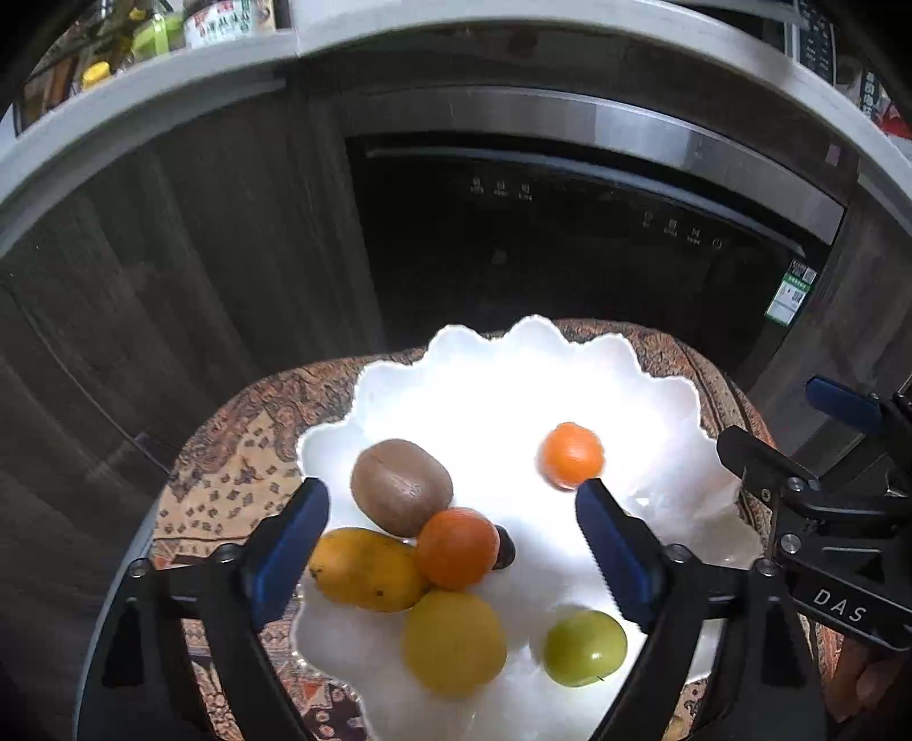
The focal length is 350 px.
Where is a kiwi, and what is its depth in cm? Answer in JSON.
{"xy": [400, 487], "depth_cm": 19.1}
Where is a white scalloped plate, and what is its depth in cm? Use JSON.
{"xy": [513, 371], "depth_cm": 25.1}
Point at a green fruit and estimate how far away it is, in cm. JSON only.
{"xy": [583, 647], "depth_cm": 13.0}
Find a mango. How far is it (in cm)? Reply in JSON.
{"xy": [365, 570], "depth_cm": 16.0}
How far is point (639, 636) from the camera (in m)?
0.154
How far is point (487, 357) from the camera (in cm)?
25.0
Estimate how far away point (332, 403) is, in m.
0.297
